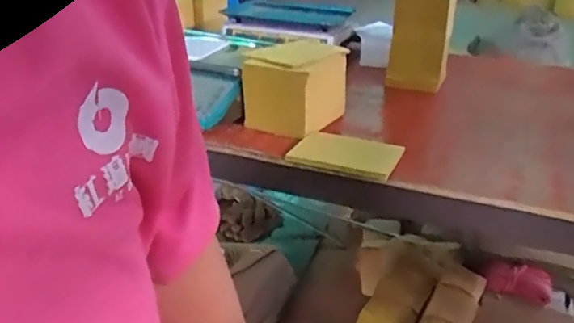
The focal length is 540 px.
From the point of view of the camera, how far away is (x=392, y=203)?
79.2 cm

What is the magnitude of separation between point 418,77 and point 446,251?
1.254 feet

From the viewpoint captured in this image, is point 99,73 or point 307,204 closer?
point 99,73

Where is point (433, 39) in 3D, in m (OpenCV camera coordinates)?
(0.299, -0.249, 1.090)

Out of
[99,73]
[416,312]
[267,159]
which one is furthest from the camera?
[416,312]

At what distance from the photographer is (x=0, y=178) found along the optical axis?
0.184 m

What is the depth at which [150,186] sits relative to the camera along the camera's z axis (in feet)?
0.900

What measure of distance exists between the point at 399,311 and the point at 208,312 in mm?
652

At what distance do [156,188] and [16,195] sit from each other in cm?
9.2

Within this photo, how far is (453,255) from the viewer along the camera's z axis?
1135 mm

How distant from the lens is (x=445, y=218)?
0.767 metres

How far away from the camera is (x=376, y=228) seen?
1.423 metres

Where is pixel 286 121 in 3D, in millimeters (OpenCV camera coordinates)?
(-1, -67, 890)

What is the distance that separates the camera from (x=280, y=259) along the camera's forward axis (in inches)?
49.40

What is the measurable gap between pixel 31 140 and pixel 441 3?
0.994m

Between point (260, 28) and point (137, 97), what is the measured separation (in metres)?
1.059

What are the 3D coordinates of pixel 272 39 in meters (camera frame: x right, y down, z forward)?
(-0.035, -0.286, 1.248)

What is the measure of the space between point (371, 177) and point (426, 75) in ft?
1.390

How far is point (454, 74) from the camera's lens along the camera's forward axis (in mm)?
1162

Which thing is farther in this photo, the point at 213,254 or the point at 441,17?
the point at 441,17

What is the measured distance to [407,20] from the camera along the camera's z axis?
43.61 inches

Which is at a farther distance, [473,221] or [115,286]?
[473,221]

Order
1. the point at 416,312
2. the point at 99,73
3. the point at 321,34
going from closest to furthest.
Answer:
the point at 99,73, the point at 416,312, the point at 321,34
